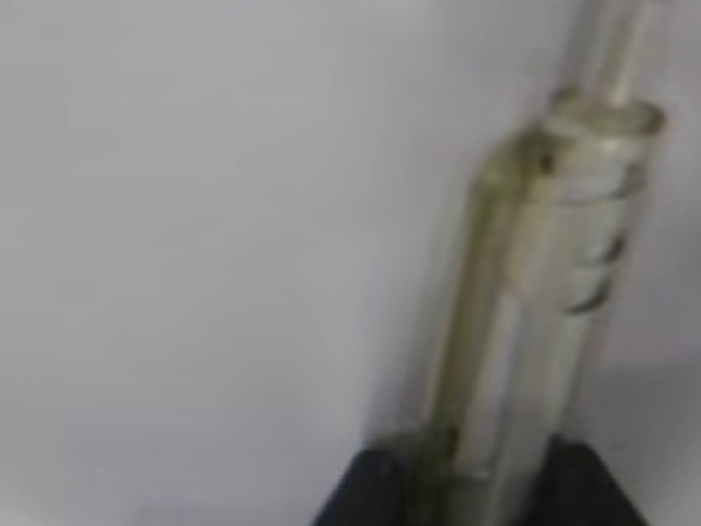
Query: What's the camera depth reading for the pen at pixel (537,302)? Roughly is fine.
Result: 4 inches
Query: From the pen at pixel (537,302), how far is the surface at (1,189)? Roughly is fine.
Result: 2 inches
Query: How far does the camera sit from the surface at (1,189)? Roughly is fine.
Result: 5 inches
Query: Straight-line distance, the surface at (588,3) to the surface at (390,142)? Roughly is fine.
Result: 1 inch
